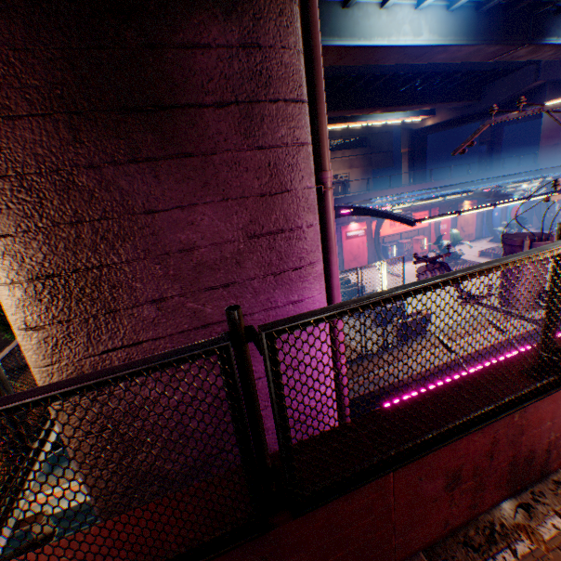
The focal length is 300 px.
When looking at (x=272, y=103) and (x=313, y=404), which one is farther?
(x=313, y=404)

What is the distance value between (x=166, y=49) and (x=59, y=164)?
1.23m

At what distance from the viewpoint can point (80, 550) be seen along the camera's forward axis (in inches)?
67.6

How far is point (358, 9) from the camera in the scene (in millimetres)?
11974

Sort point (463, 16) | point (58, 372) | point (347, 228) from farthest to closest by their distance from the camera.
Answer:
point (347, 228)
point (463, 16)
point (58, 372)

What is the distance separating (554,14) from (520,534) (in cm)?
2344

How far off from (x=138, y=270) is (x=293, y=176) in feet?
5.63

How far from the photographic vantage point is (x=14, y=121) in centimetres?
214

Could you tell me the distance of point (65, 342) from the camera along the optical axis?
2607 millimetres

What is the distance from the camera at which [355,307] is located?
4.89 feet

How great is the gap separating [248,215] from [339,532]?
256 cm

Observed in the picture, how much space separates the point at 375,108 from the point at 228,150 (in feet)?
90.0

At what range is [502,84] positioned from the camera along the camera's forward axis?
2657 centimetres

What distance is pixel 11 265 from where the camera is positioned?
2.36 metres

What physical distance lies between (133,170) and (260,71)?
1400 mm

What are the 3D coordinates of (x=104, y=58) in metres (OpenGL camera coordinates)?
(-1.32, 1.67, -2.23)

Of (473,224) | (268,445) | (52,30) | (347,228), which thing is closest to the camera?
(52,30)

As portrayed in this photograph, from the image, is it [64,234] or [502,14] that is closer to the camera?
[64,234]

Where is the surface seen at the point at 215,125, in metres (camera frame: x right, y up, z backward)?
(-0.56, 1.35, -2.60)

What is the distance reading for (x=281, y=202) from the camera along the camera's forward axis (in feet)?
9.73

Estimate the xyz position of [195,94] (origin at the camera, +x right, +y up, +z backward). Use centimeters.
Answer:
(-71, 156, -249)

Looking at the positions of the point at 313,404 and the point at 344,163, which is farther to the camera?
the point at 344,163

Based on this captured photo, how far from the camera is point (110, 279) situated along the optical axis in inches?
103
